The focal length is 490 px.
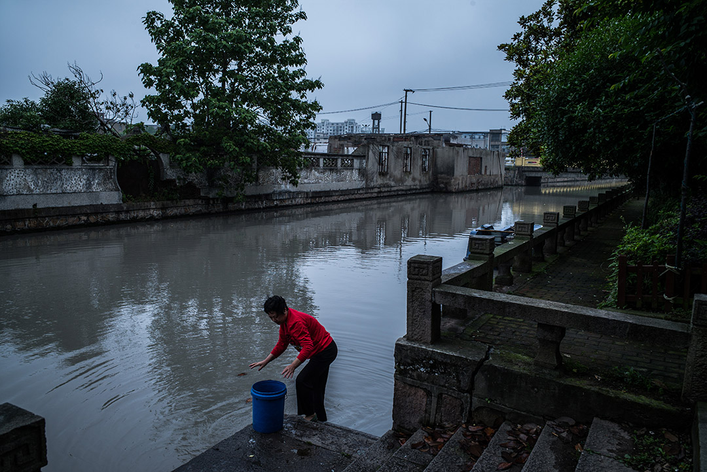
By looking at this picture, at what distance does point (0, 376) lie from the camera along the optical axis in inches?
244

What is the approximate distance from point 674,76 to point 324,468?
18.8ft

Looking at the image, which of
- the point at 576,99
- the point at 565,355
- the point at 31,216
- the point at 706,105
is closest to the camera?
the point at 565,355

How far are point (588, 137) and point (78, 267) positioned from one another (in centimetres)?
1230

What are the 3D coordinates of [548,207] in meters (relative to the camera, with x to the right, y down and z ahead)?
(12.88, -1.86, 32.53)

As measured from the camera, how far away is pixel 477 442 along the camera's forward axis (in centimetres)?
402

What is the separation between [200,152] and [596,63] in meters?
15.1

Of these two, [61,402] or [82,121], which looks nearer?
[61,402]

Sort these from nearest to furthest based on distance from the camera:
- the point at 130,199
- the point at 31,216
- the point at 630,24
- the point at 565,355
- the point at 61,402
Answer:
the point at 565,355 < the point at 61,402 < the point at 630,24 < the point at 31,216 < the point at 130,199

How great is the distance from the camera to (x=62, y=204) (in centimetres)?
1772

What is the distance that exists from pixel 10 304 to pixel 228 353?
4924mm

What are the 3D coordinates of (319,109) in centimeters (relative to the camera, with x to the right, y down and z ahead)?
(-159, -583, 2278)

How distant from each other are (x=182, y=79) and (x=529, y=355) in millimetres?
19173

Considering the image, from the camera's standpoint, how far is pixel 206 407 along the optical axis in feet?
18.2

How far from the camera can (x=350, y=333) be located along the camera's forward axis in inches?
311

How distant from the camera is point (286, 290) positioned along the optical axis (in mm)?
10266

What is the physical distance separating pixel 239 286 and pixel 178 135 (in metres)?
12.9

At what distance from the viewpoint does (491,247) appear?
668 centimetres

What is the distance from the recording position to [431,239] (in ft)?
58.5

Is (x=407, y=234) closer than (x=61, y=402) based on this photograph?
No

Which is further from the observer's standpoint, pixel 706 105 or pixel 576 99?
pixel 576 99

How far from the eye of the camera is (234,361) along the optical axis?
6.71m

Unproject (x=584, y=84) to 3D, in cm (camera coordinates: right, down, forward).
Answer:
(539, -354, 1149)
